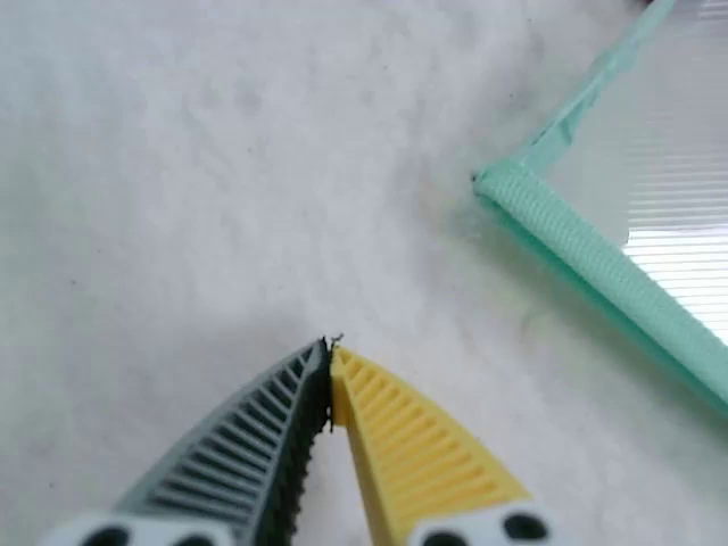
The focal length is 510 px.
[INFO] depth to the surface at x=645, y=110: 6 in
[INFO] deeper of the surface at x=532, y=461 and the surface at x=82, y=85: The surface at x=82, y=85
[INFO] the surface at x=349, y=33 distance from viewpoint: 7 in
